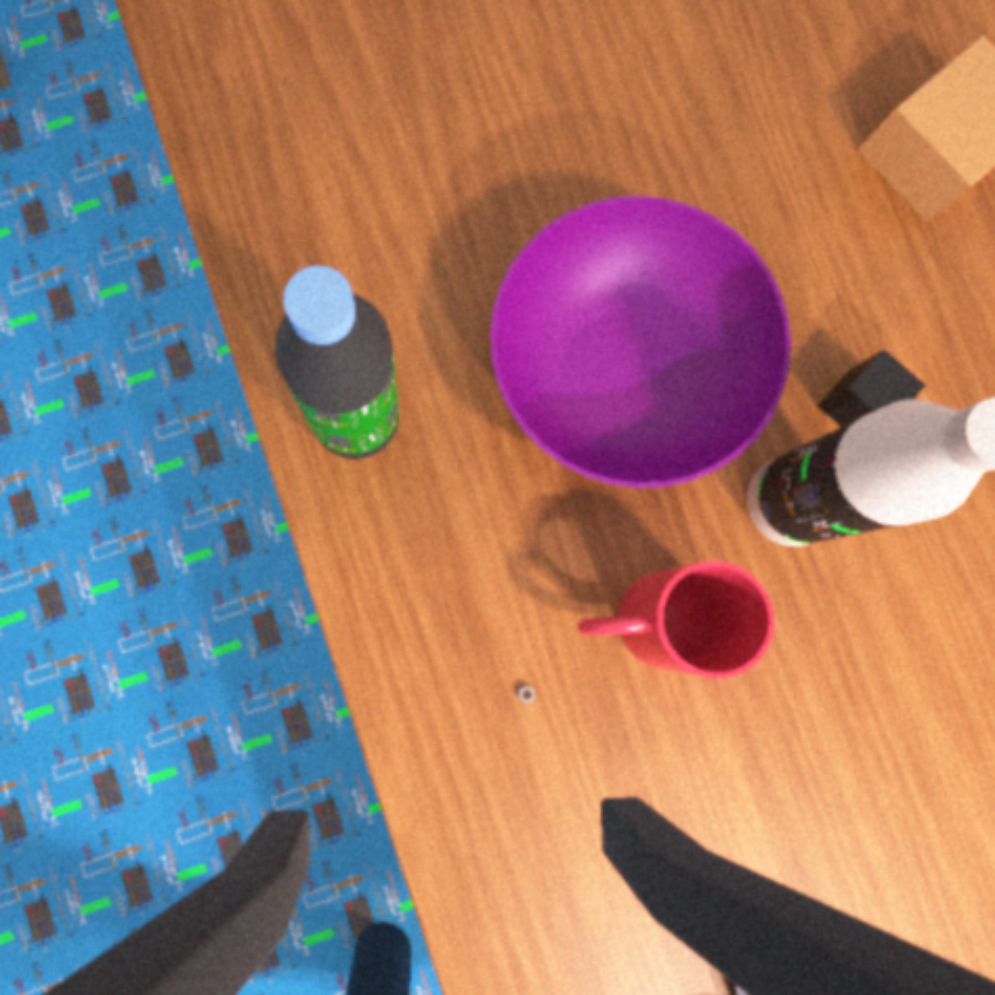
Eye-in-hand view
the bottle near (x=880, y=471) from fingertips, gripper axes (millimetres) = right by 224 / up by 111 / forward by 177
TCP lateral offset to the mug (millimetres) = right by 183
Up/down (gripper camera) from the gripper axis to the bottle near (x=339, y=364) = up
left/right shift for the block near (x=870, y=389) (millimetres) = right by 284
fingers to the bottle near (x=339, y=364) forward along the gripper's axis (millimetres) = 172
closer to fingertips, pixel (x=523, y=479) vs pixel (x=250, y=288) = pixel (x=523, y=479)
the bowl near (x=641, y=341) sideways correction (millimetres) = right by 151
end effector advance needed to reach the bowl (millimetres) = 304
